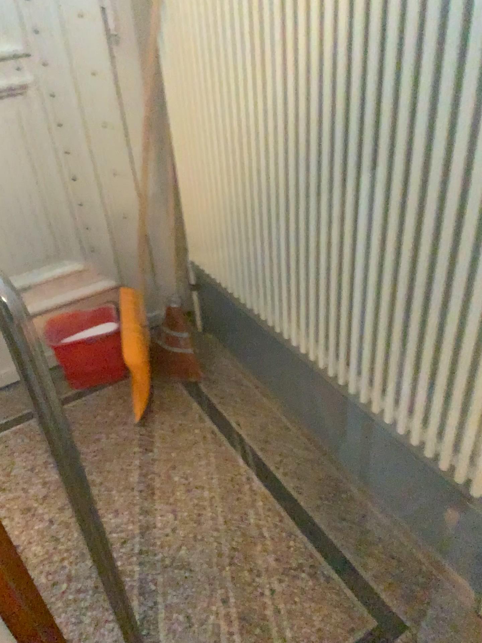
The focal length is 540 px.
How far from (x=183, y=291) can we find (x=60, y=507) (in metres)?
1.09

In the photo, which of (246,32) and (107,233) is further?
(107,233)

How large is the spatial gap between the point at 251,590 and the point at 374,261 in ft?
3.42

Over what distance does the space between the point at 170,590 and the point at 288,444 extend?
25.6 inches

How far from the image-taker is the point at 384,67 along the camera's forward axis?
3.22 feet

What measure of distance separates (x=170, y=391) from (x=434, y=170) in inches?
64.4

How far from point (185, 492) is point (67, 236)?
1154 millimetres

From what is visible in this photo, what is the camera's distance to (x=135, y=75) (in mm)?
2057

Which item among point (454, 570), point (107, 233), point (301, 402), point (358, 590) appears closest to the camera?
point (454, 570)

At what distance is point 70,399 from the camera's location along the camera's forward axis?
227 centimetres

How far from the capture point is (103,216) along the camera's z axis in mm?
2301

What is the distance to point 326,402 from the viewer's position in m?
1.73

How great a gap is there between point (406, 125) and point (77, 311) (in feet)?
5.34

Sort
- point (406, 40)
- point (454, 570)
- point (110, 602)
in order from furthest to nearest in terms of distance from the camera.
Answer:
1. point (454, 570)
2. point (406, 40)
3. point (110, 602)

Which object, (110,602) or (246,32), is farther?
(246,32)

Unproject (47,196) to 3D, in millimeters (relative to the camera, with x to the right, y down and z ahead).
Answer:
(-759, -468, 2117)

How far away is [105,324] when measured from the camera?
2.30 meters

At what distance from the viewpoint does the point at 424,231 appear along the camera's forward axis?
0.78 m

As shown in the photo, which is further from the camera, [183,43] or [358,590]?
[183,43]

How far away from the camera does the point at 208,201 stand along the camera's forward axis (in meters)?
1.91

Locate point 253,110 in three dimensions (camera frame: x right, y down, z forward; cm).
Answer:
(3, -50, 132)

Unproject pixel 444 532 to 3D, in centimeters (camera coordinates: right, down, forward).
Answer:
(40, 43, 105)

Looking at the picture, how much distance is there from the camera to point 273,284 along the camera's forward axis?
1.68m
